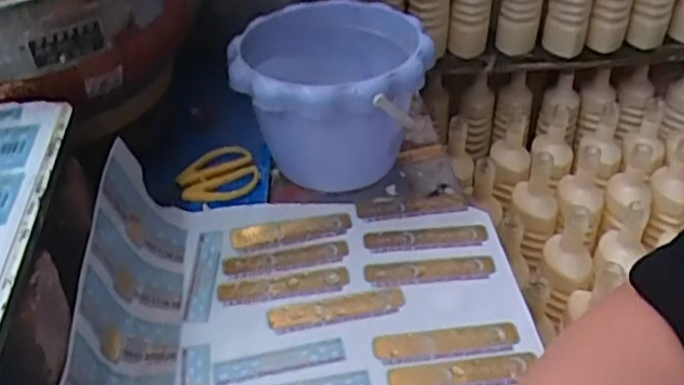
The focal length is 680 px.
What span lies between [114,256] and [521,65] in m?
1.020

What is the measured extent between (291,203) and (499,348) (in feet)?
0.628

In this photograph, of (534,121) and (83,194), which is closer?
(83,194)

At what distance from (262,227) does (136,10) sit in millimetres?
178

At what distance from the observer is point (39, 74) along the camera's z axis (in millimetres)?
422

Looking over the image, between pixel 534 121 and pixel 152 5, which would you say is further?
pixel 534 121

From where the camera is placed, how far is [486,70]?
1318mm

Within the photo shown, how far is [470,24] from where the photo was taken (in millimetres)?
1293

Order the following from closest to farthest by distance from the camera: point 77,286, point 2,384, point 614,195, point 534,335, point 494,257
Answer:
point 2,384 < point 77,286 < point 534,335 < point 494,257 < point 614,195

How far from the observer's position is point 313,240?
509 millimetres

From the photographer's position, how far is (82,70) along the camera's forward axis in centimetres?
43.4

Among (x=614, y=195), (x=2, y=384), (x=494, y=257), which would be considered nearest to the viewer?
(x=2, y=384)

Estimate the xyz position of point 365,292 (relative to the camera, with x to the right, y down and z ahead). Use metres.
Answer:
(0.016, 0.069, 0.470)

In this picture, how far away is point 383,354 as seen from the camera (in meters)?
0.434

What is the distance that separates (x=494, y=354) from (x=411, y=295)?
6.9 cm

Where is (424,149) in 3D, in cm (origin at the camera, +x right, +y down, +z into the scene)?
(7.1, -3.7, 59.2)

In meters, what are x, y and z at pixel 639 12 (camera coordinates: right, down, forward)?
(0.570, -0.345, 1.314)

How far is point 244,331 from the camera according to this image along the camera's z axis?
0.448 metres

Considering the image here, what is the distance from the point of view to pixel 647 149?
1.078 metres

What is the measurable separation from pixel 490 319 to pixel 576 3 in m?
0.957

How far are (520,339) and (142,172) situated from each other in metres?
0.279

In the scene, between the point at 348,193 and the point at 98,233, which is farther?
the point at 348,193

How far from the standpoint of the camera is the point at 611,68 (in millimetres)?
1348
